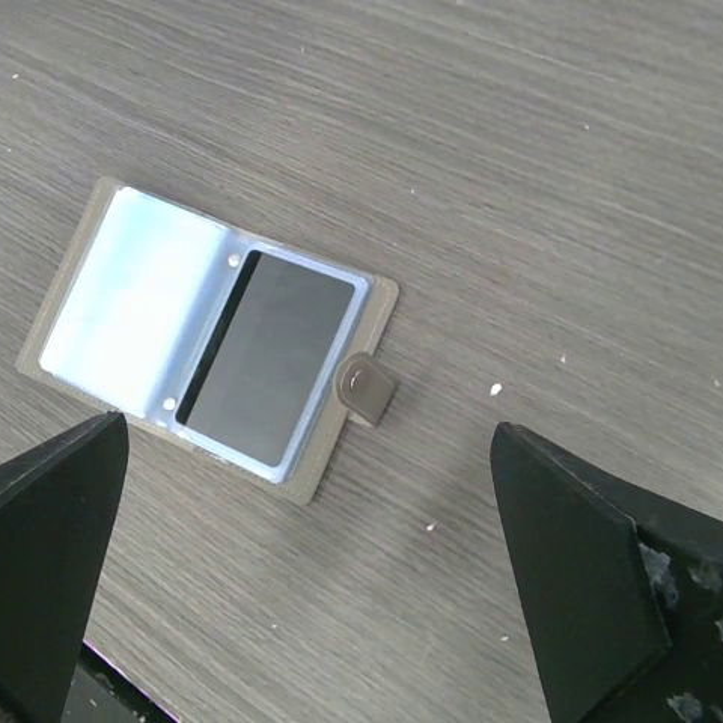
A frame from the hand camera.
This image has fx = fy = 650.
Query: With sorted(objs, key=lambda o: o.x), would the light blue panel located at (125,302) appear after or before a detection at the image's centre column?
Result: Before.
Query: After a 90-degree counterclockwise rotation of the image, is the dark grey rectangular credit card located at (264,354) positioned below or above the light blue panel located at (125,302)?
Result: Above.
